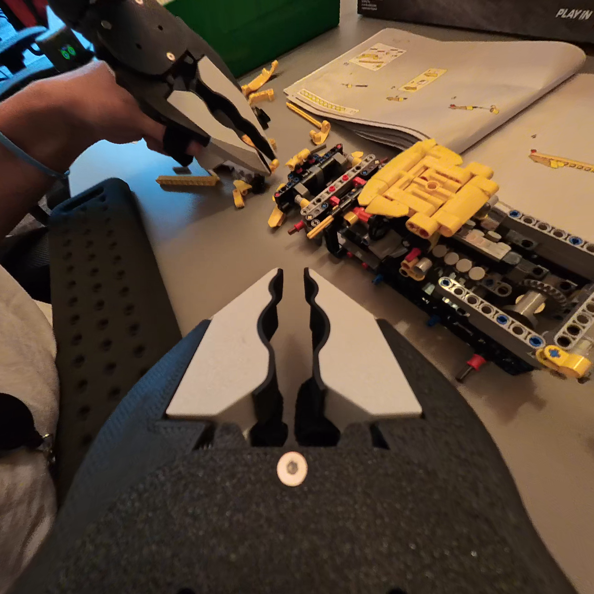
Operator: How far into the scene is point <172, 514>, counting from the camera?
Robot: 4.4 cm.
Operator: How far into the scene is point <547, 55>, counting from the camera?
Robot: 24.4 cm.
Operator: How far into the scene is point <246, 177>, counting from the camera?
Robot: 27.4 cm.
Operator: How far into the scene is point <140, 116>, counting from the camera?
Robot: 22.5 cm.
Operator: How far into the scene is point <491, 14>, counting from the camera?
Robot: 30.1 cm.
